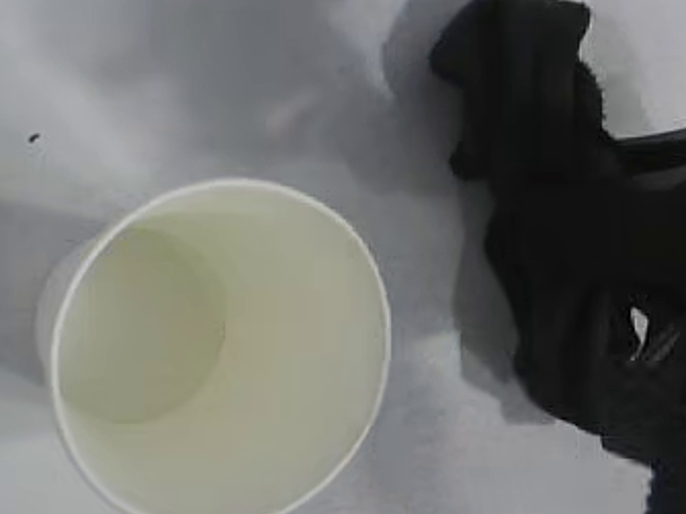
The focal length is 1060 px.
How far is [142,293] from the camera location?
27.8 cm

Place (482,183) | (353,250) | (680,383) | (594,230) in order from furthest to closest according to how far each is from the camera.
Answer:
(482,183) > (594,230) > (680,383) > (353,250)

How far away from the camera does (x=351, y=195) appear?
307 mm

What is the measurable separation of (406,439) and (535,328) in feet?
0.164

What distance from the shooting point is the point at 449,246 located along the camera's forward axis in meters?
0.323

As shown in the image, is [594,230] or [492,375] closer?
[594,230]

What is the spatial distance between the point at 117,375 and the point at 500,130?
127 millimetres

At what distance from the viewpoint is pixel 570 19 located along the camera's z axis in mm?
304

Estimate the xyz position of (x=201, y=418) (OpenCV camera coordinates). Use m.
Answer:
(-0.037, 0.042, 0.274)

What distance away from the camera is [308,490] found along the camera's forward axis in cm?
22.1

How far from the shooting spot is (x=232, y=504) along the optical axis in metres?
0.222

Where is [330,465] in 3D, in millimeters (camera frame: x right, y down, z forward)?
(-3, 44, 224)

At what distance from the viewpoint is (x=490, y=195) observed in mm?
329

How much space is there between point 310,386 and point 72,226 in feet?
0.249

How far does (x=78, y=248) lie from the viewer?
26.9 cm

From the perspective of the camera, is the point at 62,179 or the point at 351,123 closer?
the point at 62,179

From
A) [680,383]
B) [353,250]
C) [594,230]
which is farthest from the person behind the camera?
[594,230]

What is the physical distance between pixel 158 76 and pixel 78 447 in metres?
0.119

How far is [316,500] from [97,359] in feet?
0.252

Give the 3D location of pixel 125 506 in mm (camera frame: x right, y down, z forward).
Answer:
(-41, 48, 201)

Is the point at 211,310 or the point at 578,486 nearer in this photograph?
the point at 211,310

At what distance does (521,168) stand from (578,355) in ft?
0.179

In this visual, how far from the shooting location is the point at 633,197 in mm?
276
